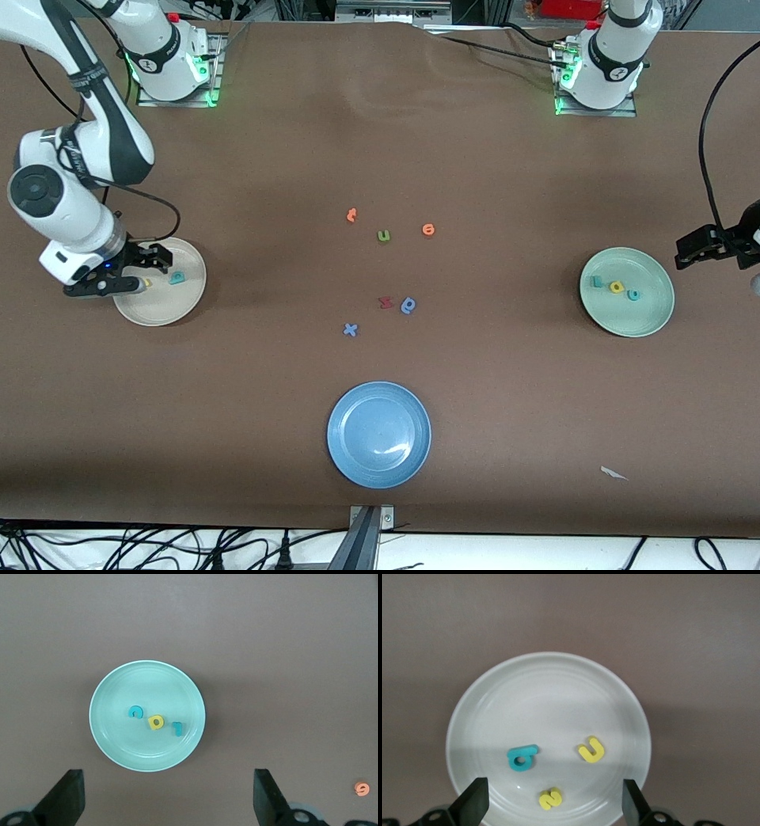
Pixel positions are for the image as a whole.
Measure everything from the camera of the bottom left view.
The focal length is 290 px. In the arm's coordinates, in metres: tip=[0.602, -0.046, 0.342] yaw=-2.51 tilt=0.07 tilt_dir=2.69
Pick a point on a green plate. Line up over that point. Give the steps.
Green plate: pixel (147, 686)
Where the gripper would land: (175, 673)
Error right in the image ≈ -0.050 m
Error up in the image ≈ -0.023 m
Image right, in the arm's axes = (cos(yaw), sin(yaw)) = (cos(-2.51), sin(-2.51)) = (-0.807, -0.590)
Image up, in the arm's axes = (-sin(yaw), cos(yaw)) = (0.590, -0.807)
Move = error right * image right + error up * image up = -0.050 * (-0.807, -0.590) + (-0.023) * (0.590, -0.807) = (0.027, 0.048) m
Goal = tip + move = (0.602, -0.046) + (0.027, 0.048) = (0.629, 0.002) m
Distance to move = sqrt(0.027^2 + 0.048^2) = 0.055 m
Lined up before moving (within 0.02 m)? 0.055 >= 0.02, so no
